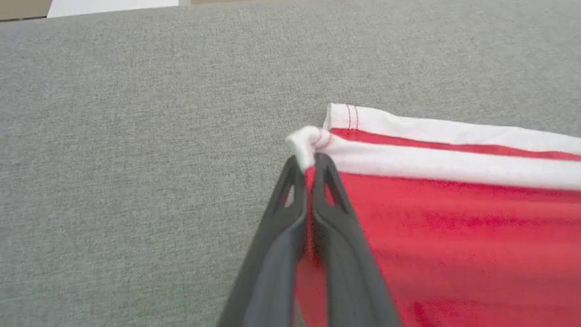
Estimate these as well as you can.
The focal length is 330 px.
Operator: Is distance camera to pixel (449,240) smaller than 20 cm? Return a boolean.
Robot: True
Operator: Work out which of pixel (122,317) and pixel (441,149) is closer to the camera. Tell me briefly.
Robot: Looks like pixel (122,317).
Operator: Looking at this photo, what's the depth of pixel (81,87)? Tell me briefly.
Robot: Approximately 19.8 cm.
Operator: Ranking pixel (71,91) and pixel (443,285) by distance from the camera, which comes out farther? Tell me briefly.
Robot: Farther: pixel (71,91)
Operator: Give me the range from the camera to pixel (481,173). Tell me briefly.
Robot: 17.3 cm, roughly.
